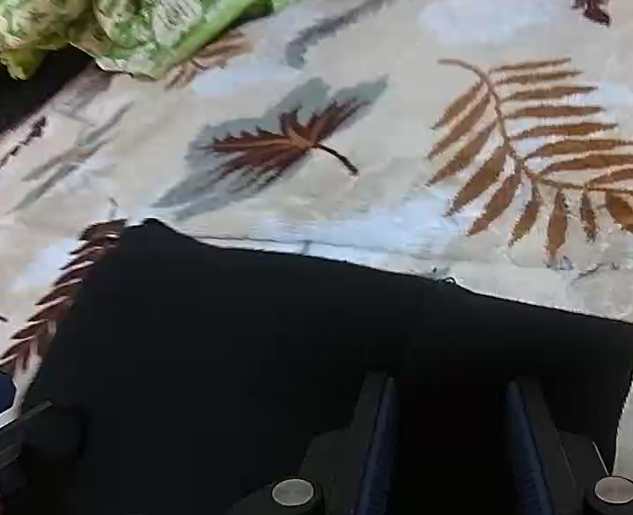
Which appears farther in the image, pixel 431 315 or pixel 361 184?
pixel 361 184

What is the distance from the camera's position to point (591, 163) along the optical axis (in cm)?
22.3

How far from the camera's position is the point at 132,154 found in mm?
417

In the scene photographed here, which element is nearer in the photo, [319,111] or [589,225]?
[589,225]

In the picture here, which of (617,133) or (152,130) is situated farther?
(152,130)

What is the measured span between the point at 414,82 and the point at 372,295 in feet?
0.71

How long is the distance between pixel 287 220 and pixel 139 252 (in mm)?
92

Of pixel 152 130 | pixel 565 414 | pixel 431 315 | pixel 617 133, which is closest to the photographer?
pixel 565 414

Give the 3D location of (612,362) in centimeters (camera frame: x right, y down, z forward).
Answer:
(7.0, 2.6, 11.5)

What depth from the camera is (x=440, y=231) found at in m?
0.24

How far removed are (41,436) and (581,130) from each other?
0.863 feet

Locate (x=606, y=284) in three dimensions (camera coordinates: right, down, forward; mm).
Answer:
(106, 10, 181)

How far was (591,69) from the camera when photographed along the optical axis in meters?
0.27

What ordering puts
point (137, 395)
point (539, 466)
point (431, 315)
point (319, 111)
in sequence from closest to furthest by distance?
point (539, 466) < point (431, 315) < point (137, 395) < point (319, 111)

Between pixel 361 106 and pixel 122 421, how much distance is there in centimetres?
23.9

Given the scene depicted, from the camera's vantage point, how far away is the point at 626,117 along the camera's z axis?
0.765 ft

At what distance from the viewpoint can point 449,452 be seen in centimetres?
12.1

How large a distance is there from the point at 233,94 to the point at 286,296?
293 millimetres

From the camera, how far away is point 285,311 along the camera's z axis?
16.0 centimetres

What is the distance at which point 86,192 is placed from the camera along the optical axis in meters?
0.40

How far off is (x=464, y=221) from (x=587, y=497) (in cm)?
17.7

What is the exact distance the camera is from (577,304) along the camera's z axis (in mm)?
183

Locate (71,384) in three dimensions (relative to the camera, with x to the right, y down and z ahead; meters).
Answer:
(-0.093, 0.046, 0.185)
